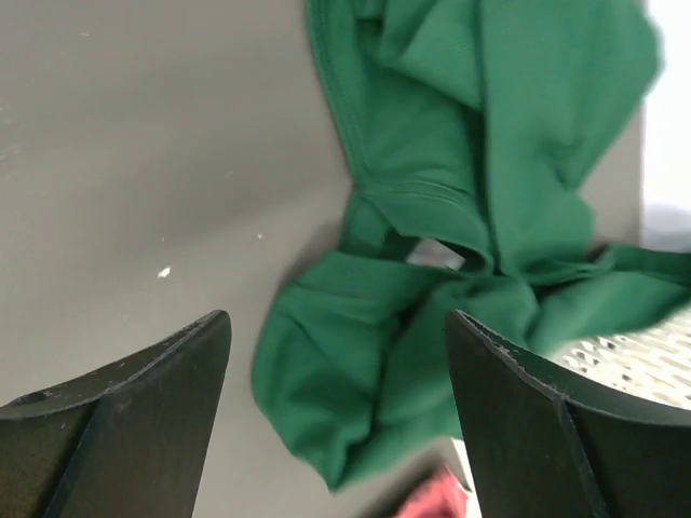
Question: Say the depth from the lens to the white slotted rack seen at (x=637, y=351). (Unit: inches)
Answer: About 14.1 inches

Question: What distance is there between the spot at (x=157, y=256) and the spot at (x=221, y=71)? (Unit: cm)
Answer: About 9.2 centimeters

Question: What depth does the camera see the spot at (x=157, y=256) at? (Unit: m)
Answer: About 0.204 meters

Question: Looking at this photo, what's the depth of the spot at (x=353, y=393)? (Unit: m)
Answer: About 0.246 meters

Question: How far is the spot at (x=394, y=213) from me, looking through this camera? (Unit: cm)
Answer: About 22.4 centimeters

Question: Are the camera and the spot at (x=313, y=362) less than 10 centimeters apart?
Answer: No

